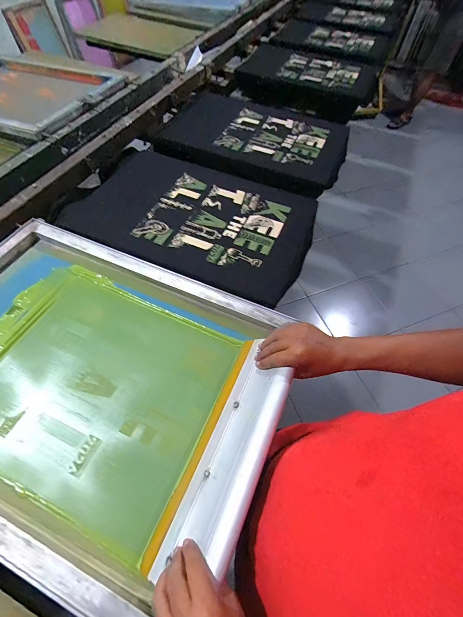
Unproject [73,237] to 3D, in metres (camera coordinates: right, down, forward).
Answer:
(-0.374, -0.168, 0.668)

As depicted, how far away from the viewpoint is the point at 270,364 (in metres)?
0.430

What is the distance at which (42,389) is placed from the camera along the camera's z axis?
19.94 inches

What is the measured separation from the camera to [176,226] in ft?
2.442

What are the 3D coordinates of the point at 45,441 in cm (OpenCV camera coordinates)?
(-30.7, 21.9, 46.6)

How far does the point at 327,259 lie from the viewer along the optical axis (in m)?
1.909

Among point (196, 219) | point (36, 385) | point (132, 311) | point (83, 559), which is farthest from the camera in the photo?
point (196, 219)

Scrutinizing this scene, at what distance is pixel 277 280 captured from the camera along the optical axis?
0.693 m

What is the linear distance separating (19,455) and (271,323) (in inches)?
19.00

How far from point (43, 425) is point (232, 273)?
47.9cm

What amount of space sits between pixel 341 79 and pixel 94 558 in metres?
1.831

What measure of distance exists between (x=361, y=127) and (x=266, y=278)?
2.404m

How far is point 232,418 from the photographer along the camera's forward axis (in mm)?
421

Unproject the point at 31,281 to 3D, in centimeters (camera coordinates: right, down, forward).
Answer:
(-45.6, -6.2, 64.4)

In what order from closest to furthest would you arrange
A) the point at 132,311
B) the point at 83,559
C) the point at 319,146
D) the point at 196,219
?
the point at 83,559 → the point at 132,311 → the point at 196,219 → the point at 319,146

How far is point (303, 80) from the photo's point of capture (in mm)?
1388

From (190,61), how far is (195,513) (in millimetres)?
1751

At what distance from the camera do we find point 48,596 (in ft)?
1.170

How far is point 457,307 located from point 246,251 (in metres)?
1.694

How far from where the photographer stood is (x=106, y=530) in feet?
1.322

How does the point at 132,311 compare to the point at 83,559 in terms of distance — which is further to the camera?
the point at 132,311

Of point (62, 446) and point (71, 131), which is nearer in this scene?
point (62, 446)

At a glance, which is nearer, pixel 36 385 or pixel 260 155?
pixel 36 385
